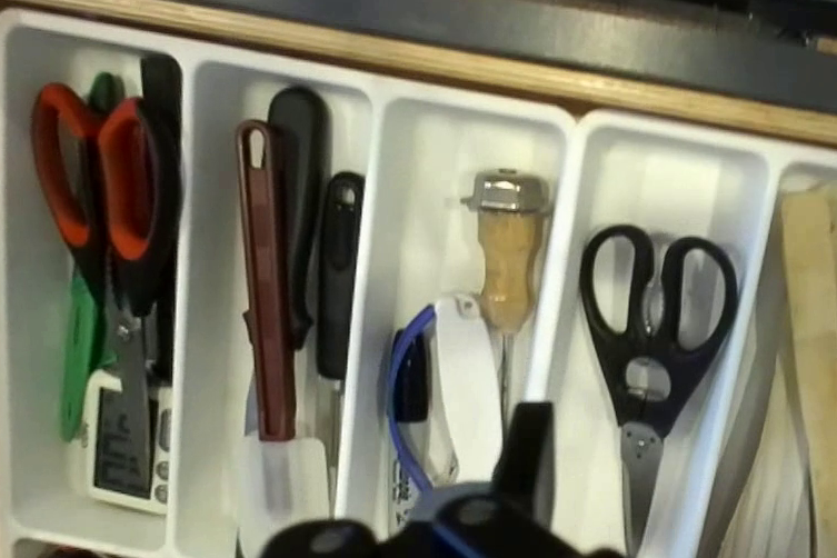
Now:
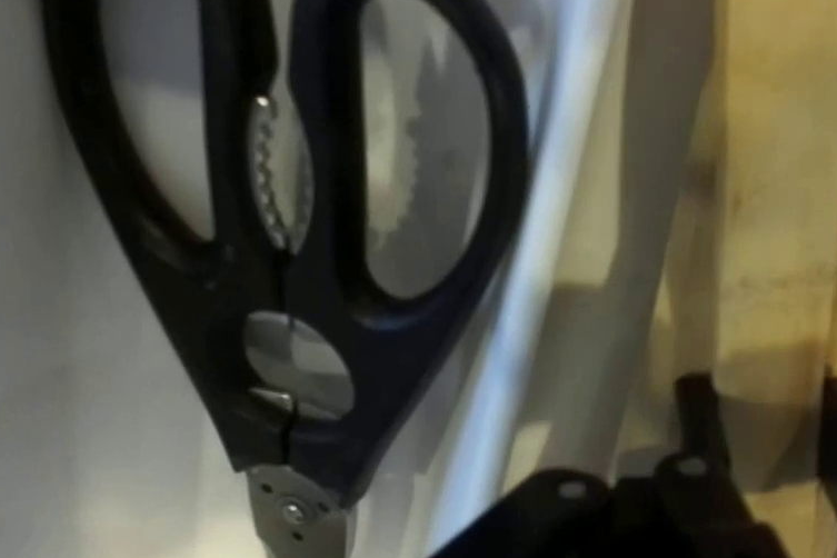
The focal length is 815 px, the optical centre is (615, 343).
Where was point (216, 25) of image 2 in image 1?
[639, 263]
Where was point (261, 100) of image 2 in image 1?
[649, 285]
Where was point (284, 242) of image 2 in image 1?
[650, 332]
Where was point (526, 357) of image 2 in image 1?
[735, 367]
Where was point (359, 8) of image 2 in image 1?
[684, 256]
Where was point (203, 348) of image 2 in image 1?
[615, 373]
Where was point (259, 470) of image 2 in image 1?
[627, 425]
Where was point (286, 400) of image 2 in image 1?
[641, 394]
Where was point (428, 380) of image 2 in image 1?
[699, 380]
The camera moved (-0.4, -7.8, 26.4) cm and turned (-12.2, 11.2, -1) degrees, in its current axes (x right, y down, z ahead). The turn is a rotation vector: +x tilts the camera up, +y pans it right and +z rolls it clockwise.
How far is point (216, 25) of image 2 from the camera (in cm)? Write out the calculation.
In image 1: (639, 263)
Lens distortion: small
With the camera's turn undone = (639, 263) rotated by (12.2, -11.2, 1) degrees = (478, 77)
Parallax in x = 478 - 216 = 262 px
Pixels from centre = 478 - 615 = -137 px
Depth = (focal length * move right - pixels from centre * move ahead) / parallax = (815 * (-0.4) - (-137) * 26.4) / 262 = (-326 - (-3616.8)) / 262 = 3290.8 / 262 = 12.6 cm
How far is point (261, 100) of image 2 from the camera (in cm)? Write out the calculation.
In image 1: (649, 285)
Lens distortion: small
With the camera's turn undone = (649, 285) rotated by (12.2, -11.2, 1) degrees = (489, 102)
Parallax in x = 489 - 261 = 228 px
Pixels from centre = 489 - 615 = -126 px
Depth = (focal length * move right - pixels from centre * move ahead) / parallax = (815 * (-0.4) - (-126) * 26.4) / 228 = (-326 - (-3326.4)) / 228 = 3000.4 / 228 = 13.2 cm
